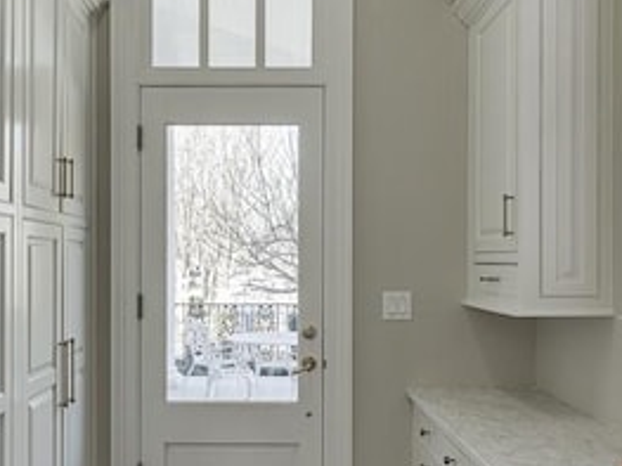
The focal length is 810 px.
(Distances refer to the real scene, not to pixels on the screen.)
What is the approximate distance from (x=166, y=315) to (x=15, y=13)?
1488 mm

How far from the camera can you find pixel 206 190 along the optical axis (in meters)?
3.51

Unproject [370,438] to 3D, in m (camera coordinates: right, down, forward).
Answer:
(0.25, 0.90, 3.50)

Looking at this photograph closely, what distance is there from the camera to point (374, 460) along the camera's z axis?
138 inches

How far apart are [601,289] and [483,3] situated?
123 cm

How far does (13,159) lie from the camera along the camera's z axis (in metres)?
2.37

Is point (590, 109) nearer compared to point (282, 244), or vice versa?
point (590, 109)

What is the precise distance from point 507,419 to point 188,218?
1.56 m

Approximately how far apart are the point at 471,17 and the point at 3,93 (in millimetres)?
1991

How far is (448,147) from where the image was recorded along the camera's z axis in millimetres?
3573

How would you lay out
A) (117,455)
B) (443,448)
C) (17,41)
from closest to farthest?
(17,41) → (443,448) → (117,455)

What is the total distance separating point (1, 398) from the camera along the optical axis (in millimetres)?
2234

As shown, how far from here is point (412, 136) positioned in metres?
3.57

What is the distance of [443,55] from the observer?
11.8 feet

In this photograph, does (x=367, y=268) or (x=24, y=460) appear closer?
(x=24, y=460)

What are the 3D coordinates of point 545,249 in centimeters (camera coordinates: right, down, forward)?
(78, 6, 279)

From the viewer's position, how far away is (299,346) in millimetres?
3496

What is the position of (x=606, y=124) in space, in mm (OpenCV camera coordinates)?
(986, -361, 2820)

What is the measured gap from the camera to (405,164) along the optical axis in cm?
356

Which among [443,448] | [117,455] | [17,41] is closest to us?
[17,41]

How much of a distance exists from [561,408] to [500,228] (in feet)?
2.36

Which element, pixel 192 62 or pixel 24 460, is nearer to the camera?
pixel 24 460

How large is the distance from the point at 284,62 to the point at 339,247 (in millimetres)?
834
